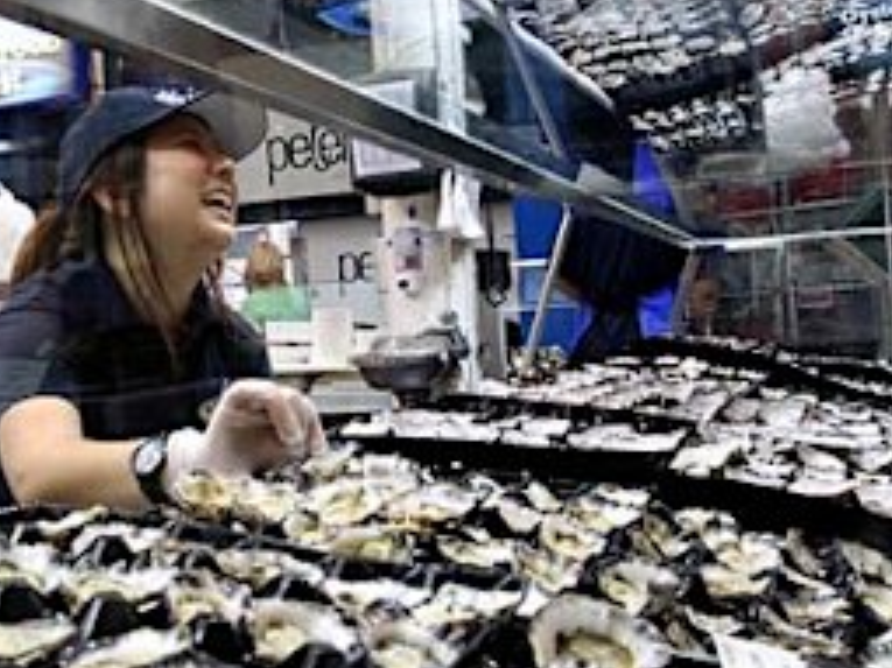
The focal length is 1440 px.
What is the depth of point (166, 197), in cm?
158.6
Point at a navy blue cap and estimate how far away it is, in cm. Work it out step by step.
Pixel: (145, 117)
Edges: (61, 145), (260, 106)
Apparent size = √((260 − 61)² + (145 − 106)²) = 203 px
Real size ≈ 22.2 cm
Depth = focal length × real size / apparent size = 1440 × 22.2 / 203 = 157.5 cm
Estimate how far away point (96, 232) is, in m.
1.620
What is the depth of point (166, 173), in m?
1.582
